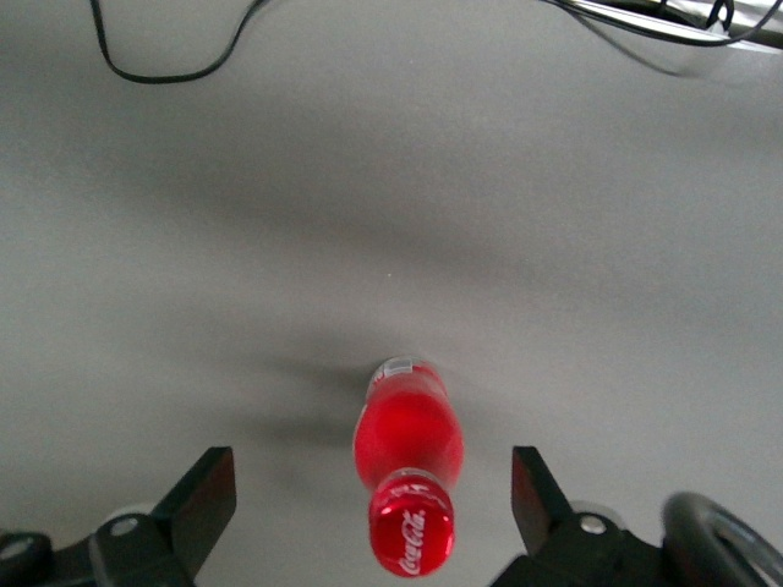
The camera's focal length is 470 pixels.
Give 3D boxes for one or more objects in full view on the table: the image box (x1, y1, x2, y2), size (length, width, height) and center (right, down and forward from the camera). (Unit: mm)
1. red coca-cola bottle: [354, 357, 464, 577], [46, 39, 185], [7, 63, 234] mm

